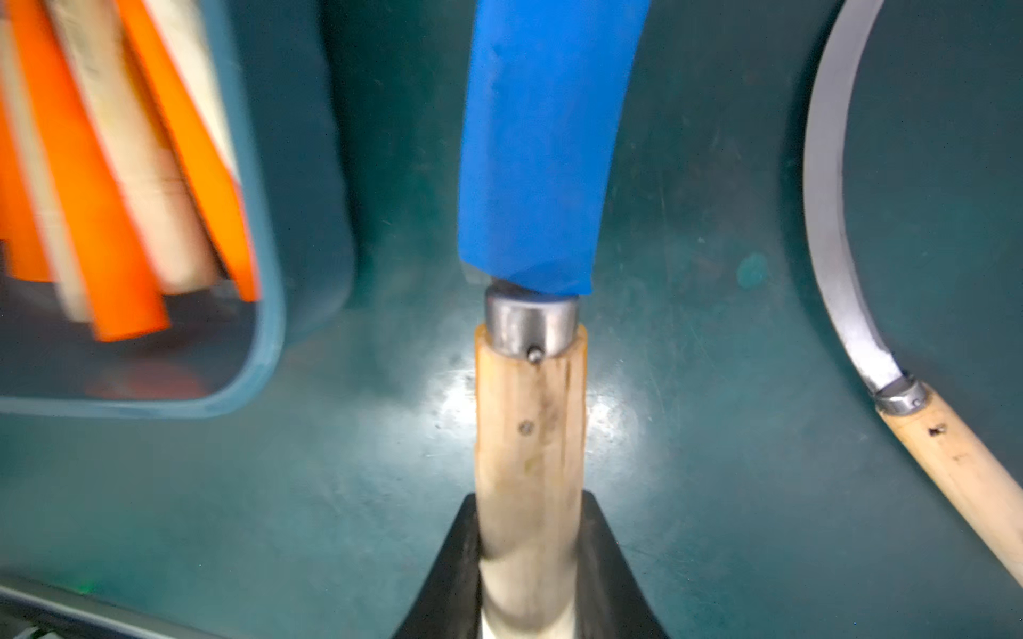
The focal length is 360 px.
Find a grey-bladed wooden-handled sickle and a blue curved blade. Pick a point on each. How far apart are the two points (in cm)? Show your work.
Grey-bladed wooden-handled sickle: pixel (907, 411), depth ≈ 14.6 cm
Blue curved blade: pixel (552, 49), depth ≈ 5.6 cm
Difference across the image ≈ 17.3 cm
Depth difference = 14.6 - 5.6 = 9.0 cm
Distance = √(difference across the image² + depth difference²) = √(17.3² + 9.0²) = 19.5 cm
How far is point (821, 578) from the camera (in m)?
0.189
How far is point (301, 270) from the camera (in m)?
0.126
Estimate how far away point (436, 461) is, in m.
0.213
